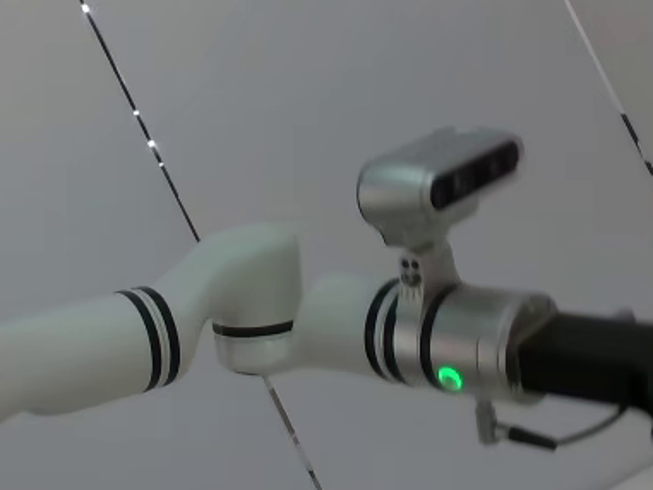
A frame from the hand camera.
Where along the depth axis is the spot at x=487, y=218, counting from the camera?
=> around 991 mm
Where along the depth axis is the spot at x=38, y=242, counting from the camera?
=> around 940 mm
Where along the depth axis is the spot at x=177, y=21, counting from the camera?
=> around 971 mm
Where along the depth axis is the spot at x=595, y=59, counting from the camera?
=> around 996 mm
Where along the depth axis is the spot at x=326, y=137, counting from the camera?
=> around 983 mm
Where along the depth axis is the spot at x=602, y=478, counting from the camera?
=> around 999 mm
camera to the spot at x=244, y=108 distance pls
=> around 976 mm
